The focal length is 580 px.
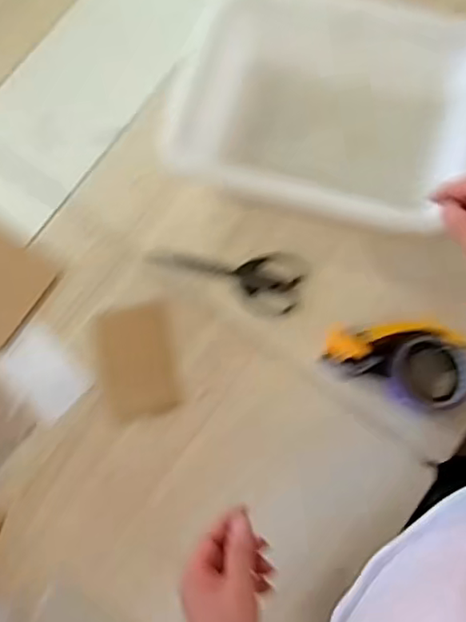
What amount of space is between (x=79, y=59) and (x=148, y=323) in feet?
1.250

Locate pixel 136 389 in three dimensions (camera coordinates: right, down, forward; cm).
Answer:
(-12.5, 10.2, 74.8)

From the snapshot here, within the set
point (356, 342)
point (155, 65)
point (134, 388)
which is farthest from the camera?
point (155, 65)

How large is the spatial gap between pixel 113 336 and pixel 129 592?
0.312m

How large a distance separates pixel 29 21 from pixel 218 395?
723mm

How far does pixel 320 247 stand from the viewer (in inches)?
29.73

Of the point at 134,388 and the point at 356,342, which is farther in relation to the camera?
the point at 134,388

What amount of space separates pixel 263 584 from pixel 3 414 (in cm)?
40.3

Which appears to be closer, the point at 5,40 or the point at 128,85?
the point at 128,85

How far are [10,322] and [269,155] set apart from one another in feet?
1.354

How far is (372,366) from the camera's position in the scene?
69.9 cm

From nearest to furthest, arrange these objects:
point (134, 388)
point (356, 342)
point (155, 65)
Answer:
point (356, 342) → point (134, 388) → point (155, 65)

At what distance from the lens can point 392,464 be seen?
0.695 m

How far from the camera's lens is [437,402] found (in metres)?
0.680

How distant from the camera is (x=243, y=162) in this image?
785 millimetres

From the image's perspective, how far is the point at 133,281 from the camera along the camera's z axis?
2.557 ft

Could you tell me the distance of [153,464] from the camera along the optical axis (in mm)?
725

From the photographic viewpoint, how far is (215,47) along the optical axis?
2.381ft

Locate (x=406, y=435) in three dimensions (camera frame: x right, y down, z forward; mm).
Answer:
(207, 149, 693)

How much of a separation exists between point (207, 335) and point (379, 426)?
0.243m

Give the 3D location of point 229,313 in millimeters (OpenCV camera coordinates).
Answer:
(-4, 4, 760)

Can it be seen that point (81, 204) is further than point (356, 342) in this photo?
Yes

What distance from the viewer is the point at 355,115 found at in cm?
78.3
